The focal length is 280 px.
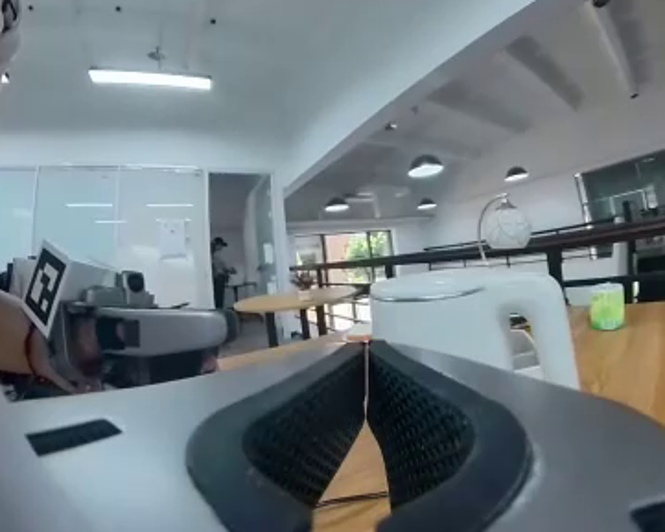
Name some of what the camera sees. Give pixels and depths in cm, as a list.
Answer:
- kettle (483, 317): 21.7 cm

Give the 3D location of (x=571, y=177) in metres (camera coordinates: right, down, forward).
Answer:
(5.339, -1.754, 4.664)

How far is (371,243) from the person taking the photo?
6669mm

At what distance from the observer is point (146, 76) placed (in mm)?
2106

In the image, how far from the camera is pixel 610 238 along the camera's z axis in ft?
2.815

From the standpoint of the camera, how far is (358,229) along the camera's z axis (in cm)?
645.4

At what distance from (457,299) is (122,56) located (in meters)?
4.503

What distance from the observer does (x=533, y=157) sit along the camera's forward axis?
5.231 m

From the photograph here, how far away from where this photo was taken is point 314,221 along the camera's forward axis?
232.60 inches

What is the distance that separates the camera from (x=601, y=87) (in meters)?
3.181

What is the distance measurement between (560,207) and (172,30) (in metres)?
7.883

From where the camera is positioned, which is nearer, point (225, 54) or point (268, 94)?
point (225, 54)

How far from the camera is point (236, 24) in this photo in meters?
2.462

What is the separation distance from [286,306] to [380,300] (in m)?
1.862

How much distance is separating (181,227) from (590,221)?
7.957 meters

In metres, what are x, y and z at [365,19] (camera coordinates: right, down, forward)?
(0.267, -2.352, 2.006)

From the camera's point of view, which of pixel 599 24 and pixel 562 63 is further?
pixel 562 63

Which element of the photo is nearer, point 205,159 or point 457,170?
point 205,159
